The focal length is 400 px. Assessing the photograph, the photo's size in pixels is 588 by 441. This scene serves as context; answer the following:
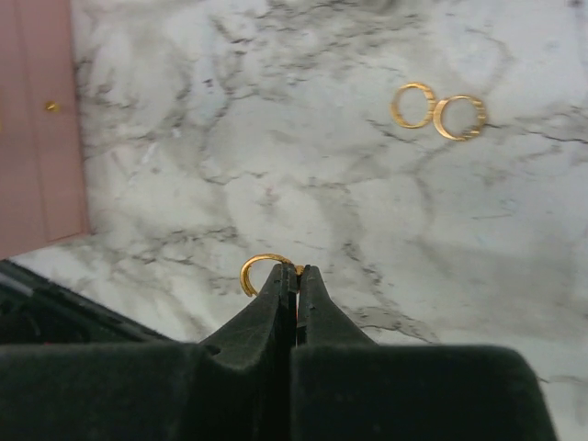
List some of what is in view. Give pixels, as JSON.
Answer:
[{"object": "small gold ring", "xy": [257, 267]}]

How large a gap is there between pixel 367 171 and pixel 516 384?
0.185 metres

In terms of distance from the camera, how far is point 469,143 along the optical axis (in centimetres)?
17.8

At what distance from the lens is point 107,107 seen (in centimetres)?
31.4

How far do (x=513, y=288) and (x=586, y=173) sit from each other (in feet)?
0.198

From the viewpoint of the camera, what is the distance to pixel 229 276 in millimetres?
288

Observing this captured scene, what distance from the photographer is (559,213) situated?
16.5 cm

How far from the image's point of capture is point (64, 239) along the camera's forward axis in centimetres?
35.5

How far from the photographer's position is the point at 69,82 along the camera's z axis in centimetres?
32.3

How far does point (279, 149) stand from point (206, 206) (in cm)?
7.7

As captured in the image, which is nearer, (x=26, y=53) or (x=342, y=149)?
(x=342, y=149)

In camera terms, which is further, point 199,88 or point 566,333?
point 199,88

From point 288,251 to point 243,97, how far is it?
0.319 ft

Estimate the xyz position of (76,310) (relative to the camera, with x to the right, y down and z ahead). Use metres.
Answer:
(-0.227, 0.095, 0.425)

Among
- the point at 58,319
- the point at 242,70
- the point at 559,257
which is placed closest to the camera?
the point at 559,257

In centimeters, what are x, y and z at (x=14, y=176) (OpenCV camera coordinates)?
(-21.0, -3.3, 30.8)

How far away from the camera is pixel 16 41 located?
28.6cm

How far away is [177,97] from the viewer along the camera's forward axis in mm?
271
